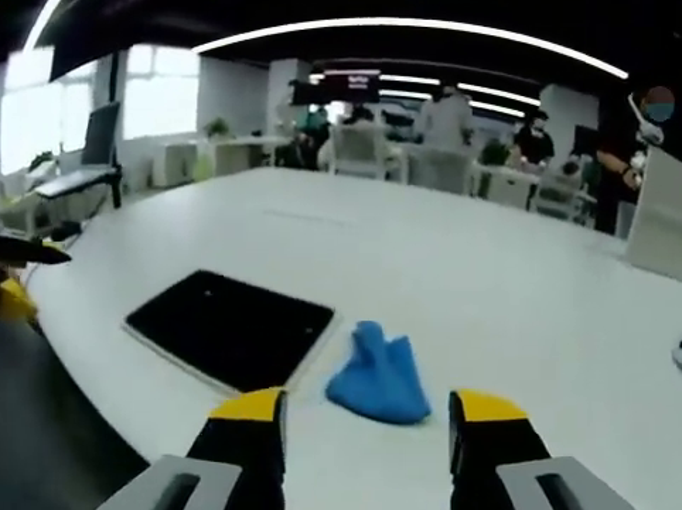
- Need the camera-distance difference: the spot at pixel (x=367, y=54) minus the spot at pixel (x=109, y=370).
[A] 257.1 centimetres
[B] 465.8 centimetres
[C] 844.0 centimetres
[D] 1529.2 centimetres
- B
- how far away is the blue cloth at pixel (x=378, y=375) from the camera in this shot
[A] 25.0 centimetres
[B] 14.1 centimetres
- A
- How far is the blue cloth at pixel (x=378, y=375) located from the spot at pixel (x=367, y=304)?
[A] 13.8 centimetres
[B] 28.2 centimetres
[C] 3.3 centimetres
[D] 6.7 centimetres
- A
